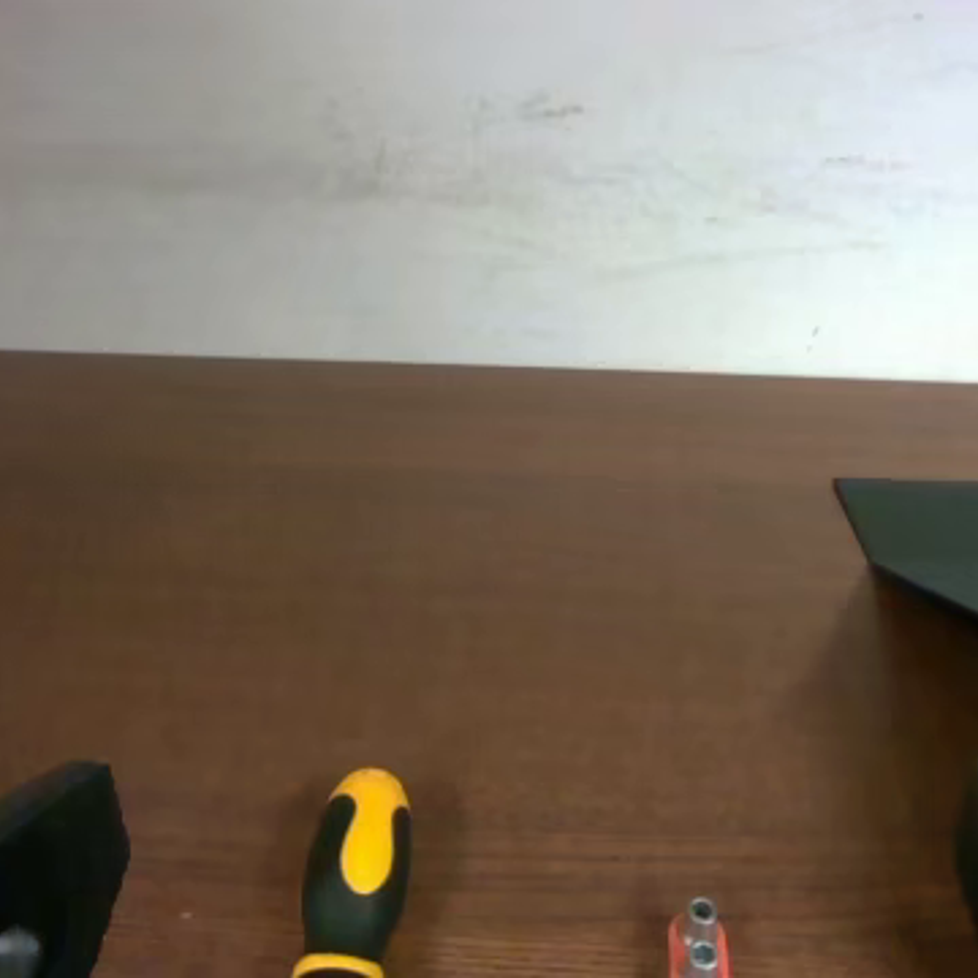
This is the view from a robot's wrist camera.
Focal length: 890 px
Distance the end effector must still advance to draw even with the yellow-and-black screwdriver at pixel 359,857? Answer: About 10.7 centimetres
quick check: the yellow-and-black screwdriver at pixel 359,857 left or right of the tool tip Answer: Left
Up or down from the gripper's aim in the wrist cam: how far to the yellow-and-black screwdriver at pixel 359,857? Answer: Down by 13.0 centimetres
